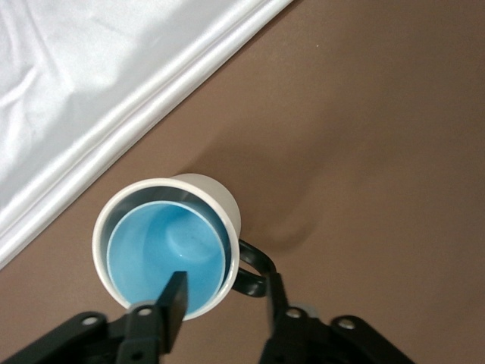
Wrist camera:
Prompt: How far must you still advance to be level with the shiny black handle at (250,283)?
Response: 3.7 cm

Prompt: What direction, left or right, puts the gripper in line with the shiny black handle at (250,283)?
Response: Right

